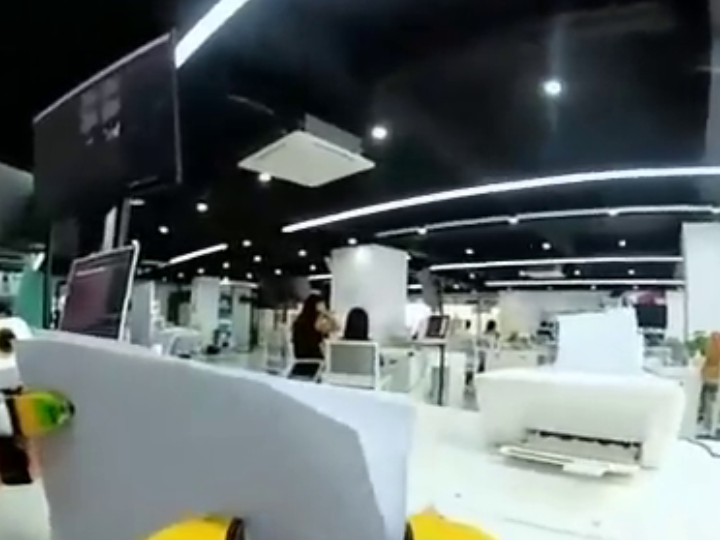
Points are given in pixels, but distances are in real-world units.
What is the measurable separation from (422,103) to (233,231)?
11.182 ft

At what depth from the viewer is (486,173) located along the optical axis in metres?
4.406

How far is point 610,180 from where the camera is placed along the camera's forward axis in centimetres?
424.4

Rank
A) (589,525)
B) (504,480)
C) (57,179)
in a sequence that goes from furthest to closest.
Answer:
(57,179) → (504,480) → (589,525)

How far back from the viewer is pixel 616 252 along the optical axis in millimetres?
5755

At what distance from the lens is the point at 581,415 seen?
63.8cm

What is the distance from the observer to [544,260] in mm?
6047

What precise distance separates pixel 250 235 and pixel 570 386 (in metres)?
5.350

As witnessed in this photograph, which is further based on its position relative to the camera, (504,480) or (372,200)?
(372,200)

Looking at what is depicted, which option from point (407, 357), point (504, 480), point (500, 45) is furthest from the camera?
point (407, 357)

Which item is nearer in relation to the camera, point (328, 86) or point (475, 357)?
point (328, 86)

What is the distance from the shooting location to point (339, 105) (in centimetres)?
330.2

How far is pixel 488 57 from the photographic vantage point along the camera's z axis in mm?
2569

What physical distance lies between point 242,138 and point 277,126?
0.573m

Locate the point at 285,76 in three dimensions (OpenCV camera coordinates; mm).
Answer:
(-529, -1517, 2868)

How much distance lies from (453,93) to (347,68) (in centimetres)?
88.2

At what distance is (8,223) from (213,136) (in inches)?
107.14

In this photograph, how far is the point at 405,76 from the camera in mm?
2891

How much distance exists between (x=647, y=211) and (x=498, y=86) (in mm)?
3474

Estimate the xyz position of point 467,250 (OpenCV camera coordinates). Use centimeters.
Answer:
(169.5, -33.6, 630.0)

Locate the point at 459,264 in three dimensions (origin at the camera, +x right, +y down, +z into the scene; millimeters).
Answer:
(1562, -118, 6276)

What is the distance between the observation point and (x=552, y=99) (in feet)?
9.623

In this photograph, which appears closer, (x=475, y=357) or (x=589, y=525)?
(x=589, y=525)
